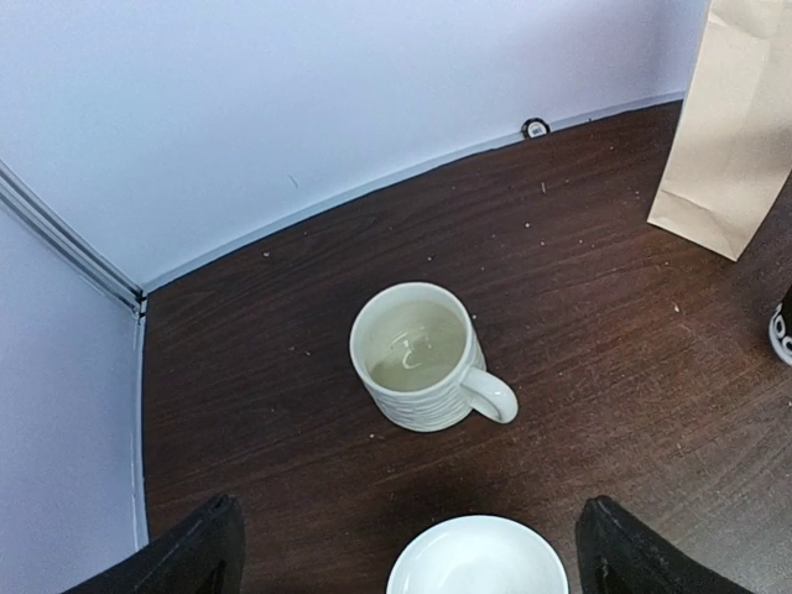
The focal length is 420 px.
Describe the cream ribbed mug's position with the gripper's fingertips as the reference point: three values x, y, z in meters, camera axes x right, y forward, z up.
(0.006, 0.269, 0.009)
